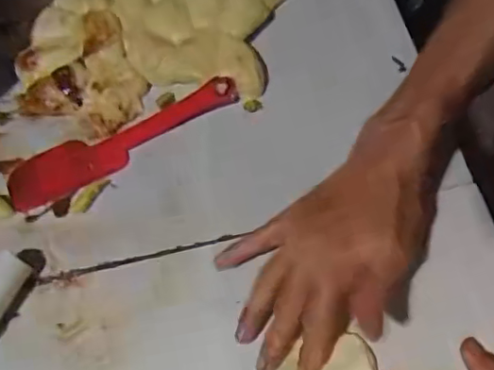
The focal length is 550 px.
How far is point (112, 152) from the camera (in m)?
0.46
